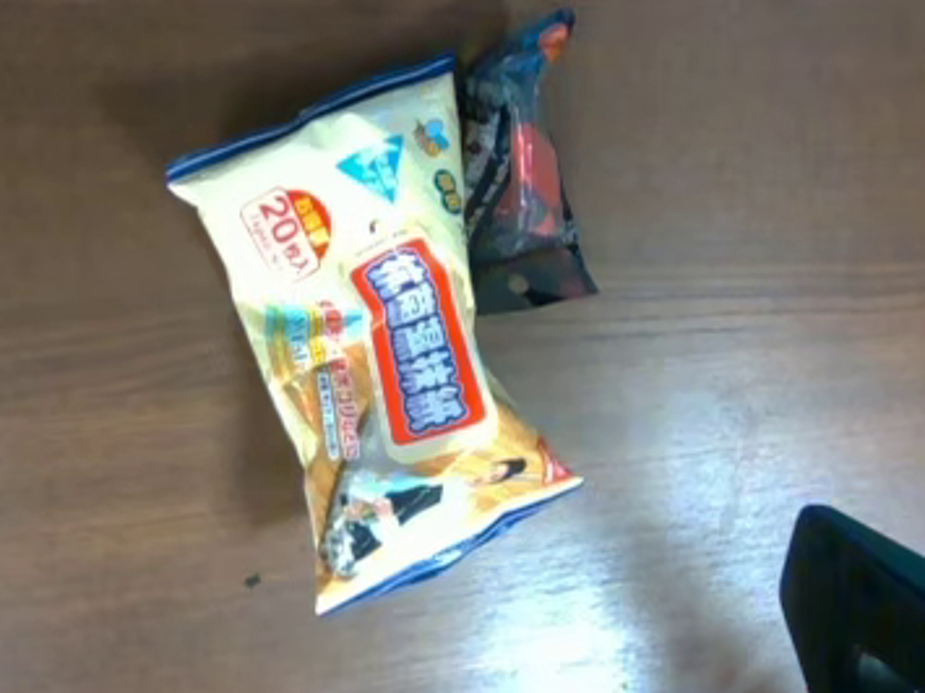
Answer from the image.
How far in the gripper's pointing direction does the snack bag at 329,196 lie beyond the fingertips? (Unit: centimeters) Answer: about 26.3 centimeters
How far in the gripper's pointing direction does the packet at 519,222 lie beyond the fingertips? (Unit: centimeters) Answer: about 27.7 centimeters
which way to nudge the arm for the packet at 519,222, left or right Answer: right
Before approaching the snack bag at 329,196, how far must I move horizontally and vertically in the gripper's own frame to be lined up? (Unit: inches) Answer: left by 0.8 inches, down by 2.4 inches
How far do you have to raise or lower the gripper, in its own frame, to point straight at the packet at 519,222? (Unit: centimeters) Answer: down by 7.9 centimeters
